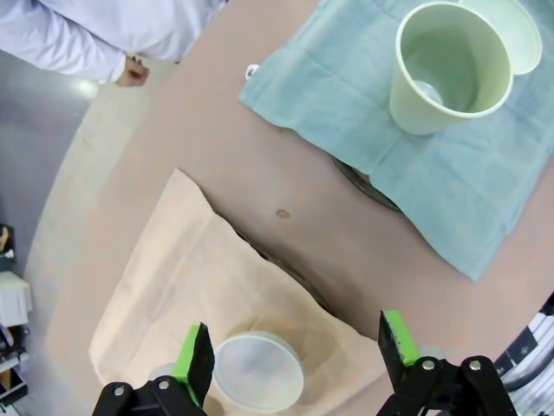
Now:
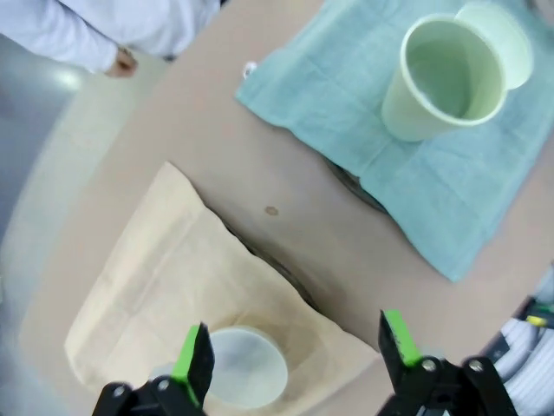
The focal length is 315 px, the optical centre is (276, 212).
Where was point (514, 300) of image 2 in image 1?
[539, 296]
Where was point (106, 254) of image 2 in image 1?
[123, 263]
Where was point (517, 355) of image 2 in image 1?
[544, 351]
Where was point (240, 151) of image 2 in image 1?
[248, 155]
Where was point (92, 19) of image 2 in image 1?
[98, 30]
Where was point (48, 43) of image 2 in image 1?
[55, 58]
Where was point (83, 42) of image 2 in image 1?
[90, 54]
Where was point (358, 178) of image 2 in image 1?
[368, 176]
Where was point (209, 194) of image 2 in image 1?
[219, 199]
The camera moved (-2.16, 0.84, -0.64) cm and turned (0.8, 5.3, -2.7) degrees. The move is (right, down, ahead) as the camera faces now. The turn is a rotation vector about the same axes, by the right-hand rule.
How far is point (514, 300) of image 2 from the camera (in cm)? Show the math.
Match in image 1: (539, 296)
Lens distortion: too large to triangulate
Depth ≈ 34.1 cm
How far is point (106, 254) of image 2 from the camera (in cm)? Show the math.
Match in image 1: (123, 263)
Lens distortion: too large to triangulate
Depth ≈ 42.0 cm
